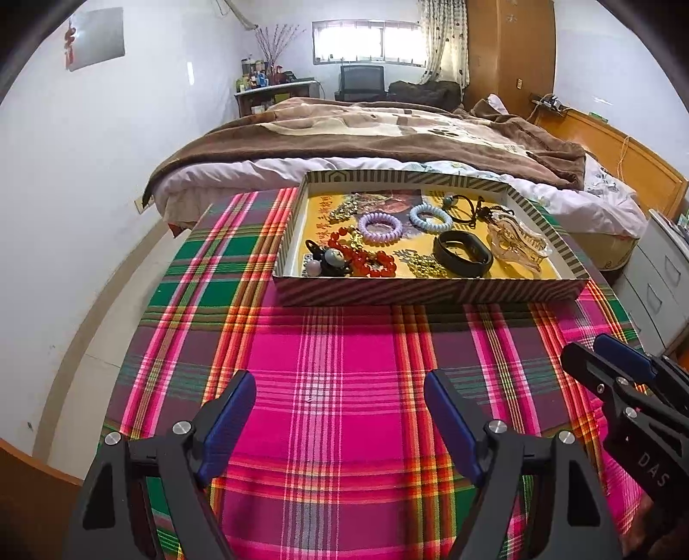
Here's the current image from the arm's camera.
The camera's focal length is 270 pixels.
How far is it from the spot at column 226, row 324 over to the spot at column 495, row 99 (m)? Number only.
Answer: 2.30
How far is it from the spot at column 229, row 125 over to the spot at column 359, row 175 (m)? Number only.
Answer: 0.81
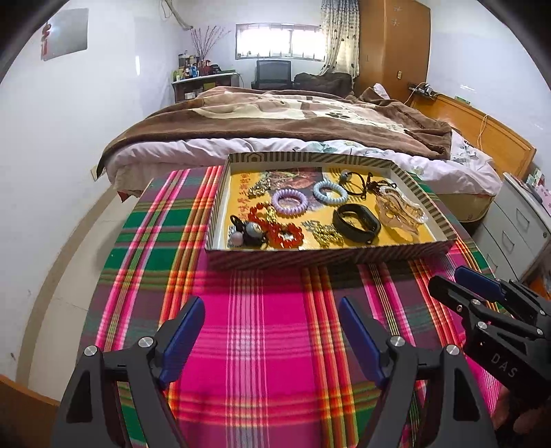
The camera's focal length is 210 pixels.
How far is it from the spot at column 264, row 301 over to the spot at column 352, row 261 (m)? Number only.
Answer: 0.10
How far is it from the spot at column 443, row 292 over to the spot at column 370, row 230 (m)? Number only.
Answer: 0.15
